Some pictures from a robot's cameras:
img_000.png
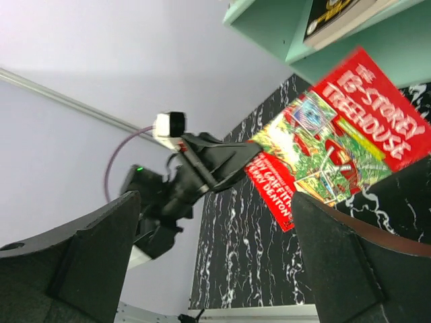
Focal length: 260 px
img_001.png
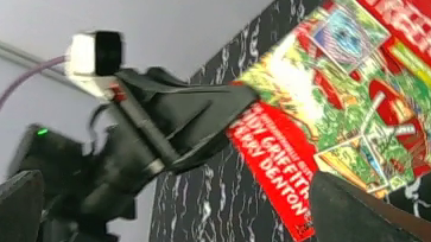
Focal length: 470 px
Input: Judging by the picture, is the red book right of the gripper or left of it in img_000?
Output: Right.
